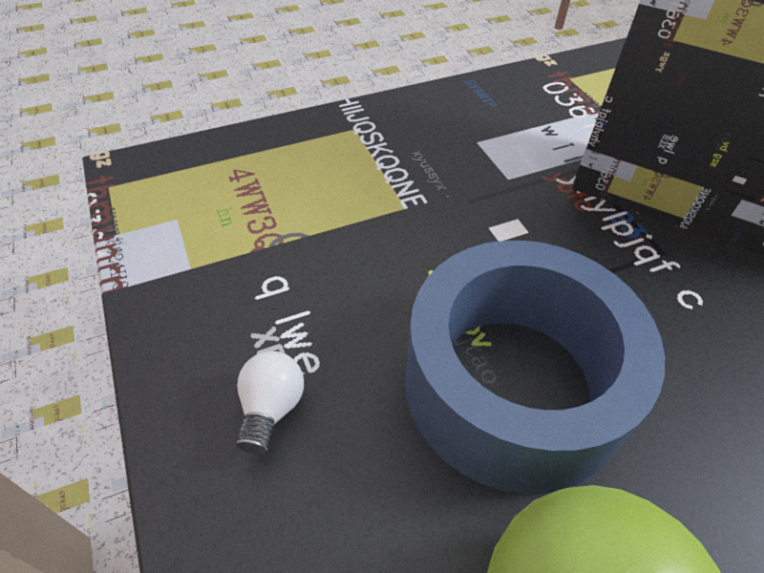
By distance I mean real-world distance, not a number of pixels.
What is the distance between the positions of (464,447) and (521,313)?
9.2 centimetres

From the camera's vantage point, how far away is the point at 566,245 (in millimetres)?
345

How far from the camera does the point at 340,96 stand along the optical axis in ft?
5.21

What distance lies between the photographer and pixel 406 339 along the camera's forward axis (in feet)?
0.98

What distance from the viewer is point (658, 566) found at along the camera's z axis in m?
0.17

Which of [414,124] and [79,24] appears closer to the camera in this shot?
[414,124]

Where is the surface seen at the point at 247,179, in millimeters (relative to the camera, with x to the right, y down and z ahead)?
(-90, -72, 379)

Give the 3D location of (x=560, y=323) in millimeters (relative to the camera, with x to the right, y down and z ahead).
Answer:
(92, 19, 291)

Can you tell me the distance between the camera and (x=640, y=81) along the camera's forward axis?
308 mm

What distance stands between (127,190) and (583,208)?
29.8cm

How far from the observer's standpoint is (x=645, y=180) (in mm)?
346

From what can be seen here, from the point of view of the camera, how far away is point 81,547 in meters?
0.80

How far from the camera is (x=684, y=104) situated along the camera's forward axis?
30.4 centimetres

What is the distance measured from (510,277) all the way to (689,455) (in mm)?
116

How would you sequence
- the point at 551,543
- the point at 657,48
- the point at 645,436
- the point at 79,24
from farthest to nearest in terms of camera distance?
1. the point at 79,24
2. the point at 657,48
3. the point at 645,436
4. the point at 551,543

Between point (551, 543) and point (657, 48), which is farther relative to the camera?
point (657, 48)

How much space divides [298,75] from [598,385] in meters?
1.57
